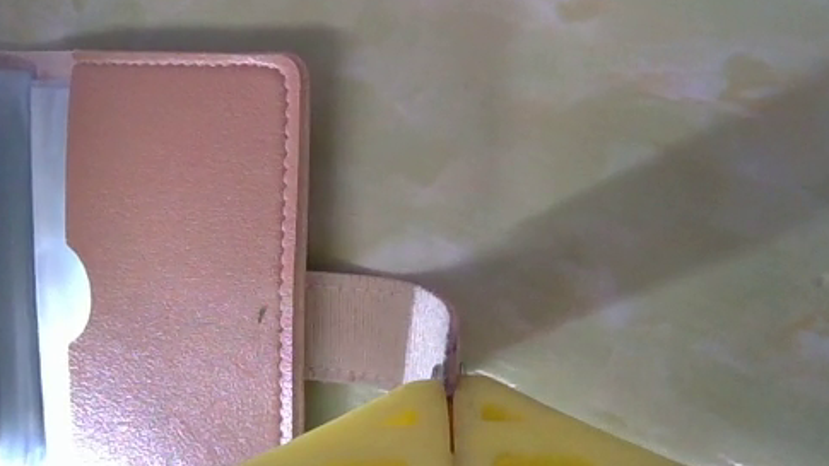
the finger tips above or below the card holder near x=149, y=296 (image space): Below
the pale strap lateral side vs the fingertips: Left
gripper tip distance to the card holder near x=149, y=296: 7.4 centimeters
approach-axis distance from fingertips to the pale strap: 3.1 centimeters
